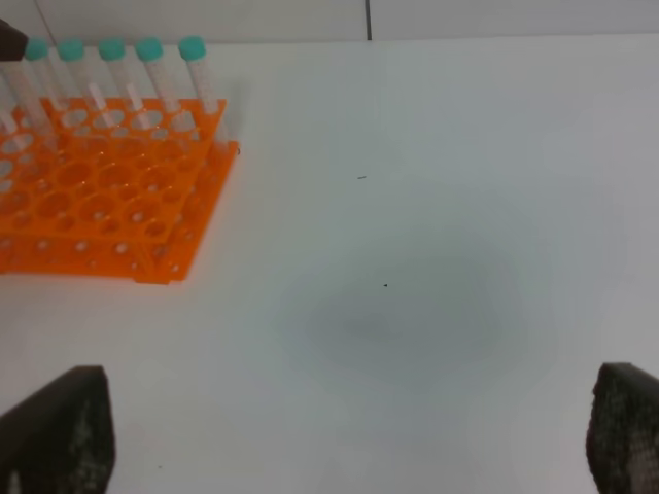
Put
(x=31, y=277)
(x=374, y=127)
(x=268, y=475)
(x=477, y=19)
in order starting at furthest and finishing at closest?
(x=477, y=19)
(x=374, y=127)
(x=31, y=277)
(x=268, y=475)

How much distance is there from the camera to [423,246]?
0.500 m

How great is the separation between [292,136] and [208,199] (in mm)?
113

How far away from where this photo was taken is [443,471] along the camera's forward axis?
14.99 inches

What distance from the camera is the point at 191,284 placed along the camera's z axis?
1.603 feet

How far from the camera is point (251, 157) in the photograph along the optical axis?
22.99 inches

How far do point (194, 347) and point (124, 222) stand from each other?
0.370 ft

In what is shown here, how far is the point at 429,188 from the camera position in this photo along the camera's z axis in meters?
0.543

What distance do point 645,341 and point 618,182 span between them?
0.159 meters

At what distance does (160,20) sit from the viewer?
2.348 feet

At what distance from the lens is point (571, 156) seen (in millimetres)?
559

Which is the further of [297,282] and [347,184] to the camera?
[347,184]

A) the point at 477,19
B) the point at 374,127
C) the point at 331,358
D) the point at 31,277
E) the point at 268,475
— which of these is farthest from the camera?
the point at 477,19

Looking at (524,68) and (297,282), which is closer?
(297,282)

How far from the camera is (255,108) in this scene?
2.081 ft

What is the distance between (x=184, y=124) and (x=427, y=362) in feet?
0.983

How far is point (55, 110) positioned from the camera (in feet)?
1.848

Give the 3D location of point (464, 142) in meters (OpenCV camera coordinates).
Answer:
(0.123, -0.097, 0.581)

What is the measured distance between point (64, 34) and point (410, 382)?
59.3cm

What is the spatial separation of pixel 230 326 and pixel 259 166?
177 mm

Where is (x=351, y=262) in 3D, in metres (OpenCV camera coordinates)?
(0.016, 0.012, 0.494)

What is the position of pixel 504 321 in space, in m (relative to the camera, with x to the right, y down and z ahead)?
(0.123, 0.053, 0.449)

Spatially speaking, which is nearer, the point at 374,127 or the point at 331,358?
the point at 331,358
